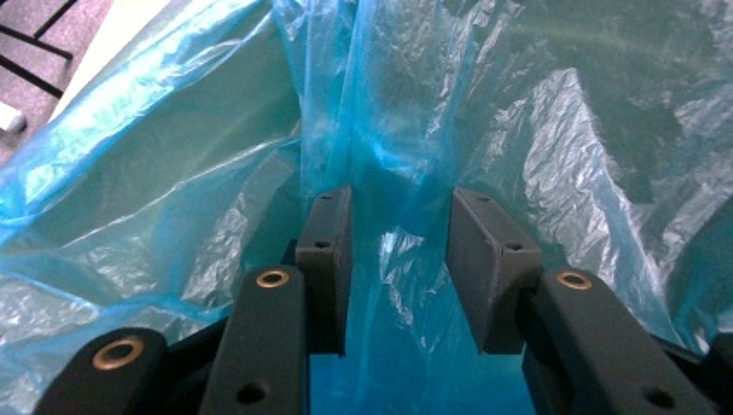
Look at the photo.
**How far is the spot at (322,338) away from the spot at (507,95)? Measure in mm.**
113mm

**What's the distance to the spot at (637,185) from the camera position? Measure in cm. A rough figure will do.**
13cm

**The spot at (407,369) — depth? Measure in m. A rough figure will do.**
0.13m

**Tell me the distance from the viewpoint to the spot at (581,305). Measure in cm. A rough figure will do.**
6cm

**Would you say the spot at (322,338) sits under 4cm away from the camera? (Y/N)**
N

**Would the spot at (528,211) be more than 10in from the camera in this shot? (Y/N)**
N

